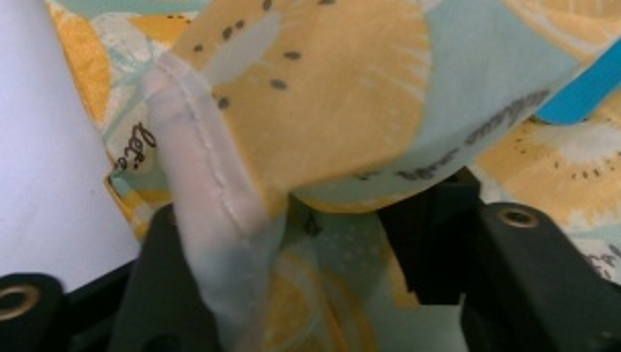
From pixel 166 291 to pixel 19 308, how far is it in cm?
2.0

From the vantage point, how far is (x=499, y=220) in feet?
0.246

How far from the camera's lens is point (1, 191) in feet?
0.375

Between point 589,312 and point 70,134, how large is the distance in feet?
0.409

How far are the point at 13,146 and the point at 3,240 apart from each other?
2.7cm

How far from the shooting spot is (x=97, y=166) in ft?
0.383

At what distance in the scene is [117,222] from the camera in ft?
0.330

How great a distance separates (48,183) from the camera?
0.117m

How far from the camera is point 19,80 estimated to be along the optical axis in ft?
0.419

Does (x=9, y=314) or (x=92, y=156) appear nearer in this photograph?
(x=9, y=314)

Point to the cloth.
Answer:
(317,76)

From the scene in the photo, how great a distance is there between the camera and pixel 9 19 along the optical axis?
13.7cm

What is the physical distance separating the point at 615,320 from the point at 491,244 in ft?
0.062

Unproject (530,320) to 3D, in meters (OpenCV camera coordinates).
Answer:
(0.028, 0.018, 0.058)

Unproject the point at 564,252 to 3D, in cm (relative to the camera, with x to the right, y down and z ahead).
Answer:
(3.8, 1.1, 6.8)

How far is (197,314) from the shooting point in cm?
5.9
